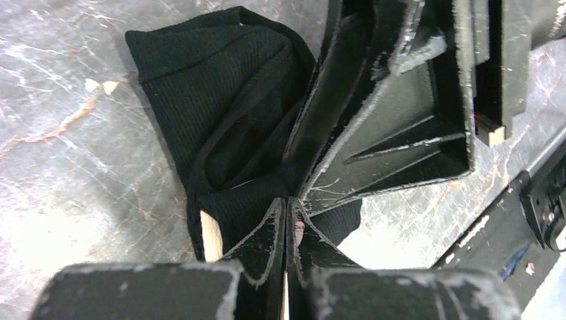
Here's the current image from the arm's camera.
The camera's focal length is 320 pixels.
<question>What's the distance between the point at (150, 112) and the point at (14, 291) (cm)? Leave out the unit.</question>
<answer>9.2</answer>
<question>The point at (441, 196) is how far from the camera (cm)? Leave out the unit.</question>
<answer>25.0</answer>
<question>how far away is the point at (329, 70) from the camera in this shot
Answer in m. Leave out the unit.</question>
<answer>0.143</answer>
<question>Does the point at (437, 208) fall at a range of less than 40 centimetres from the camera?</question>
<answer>Yes</answer>
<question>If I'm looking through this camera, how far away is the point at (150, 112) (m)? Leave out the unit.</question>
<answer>0.155</answer>
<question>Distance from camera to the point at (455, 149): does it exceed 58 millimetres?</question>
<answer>Yes</answer>
